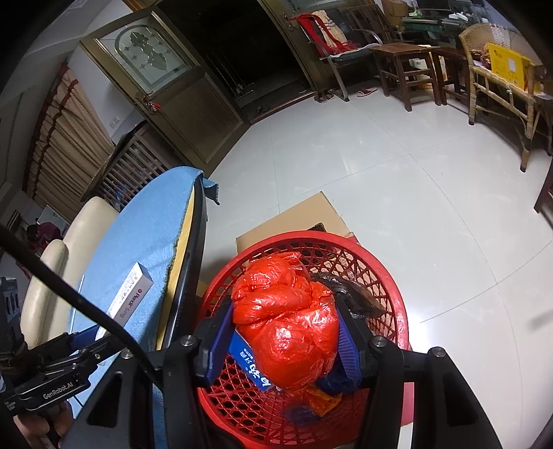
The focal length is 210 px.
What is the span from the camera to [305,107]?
190.3 cm

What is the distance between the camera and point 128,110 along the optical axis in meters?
1.753

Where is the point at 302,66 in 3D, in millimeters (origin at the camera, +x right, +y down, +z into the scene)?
(247, -1945, 1731)

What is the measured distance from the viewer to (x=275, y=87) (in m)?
2.850

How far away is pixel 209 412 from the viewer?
16.2 centimetres

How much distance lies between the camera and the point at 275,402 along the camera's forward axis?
21.6 cm

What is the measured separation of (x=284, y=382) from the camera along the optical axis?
89 mm

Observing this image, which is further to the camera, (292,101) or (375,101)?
(292,101)

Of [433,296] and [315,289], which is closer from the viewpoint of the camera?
[315,289]

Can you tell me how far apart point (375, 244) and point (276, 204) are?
2.074 ft

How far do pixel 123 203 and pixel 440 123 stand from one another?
323.8cm

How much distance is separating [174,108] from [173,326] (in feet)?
6.524

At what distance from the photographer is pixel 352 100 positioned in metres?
1.556

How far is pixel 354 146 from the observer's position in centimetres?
119.1

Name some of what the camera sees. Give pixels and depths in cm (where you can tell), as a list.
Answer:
- crumpled red plastic bag (290, 325): 9.5 cm
- red mesh basket (391, 290)
- cream chair (69, 256)
- cardboard box (294, 221): 43.8 cm

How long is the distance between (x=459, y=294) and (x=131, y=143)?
2.585m

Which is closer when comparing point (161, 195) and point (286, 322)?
point (286, 322)

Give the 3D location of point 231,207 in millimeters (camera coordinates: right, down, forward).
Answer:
(-341, -254, 1452)
